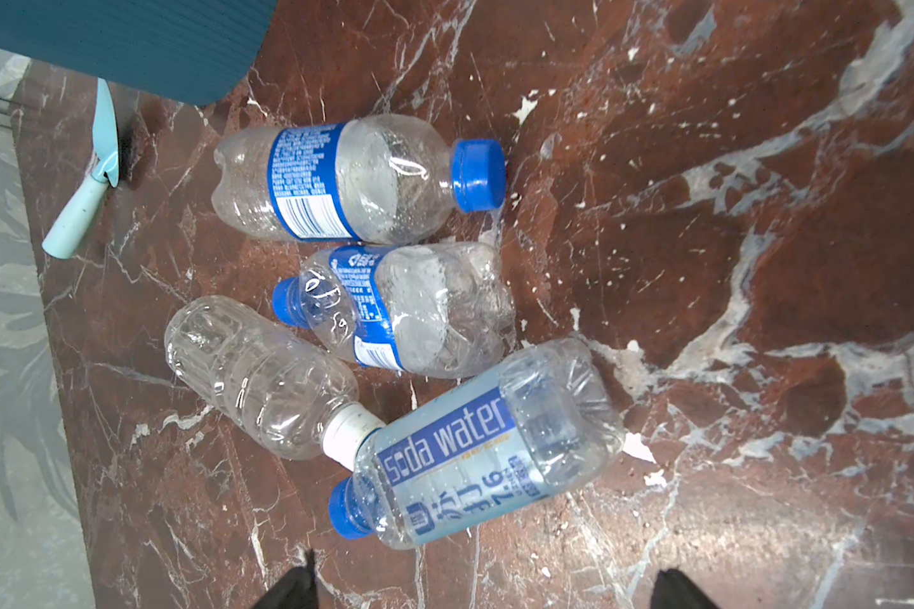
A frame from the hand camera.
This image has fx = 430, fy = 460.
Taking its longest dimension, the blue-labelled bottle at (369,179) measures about 146 mm.
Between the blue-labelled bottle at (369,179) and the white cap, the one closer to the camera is the blue-labelled bottle.
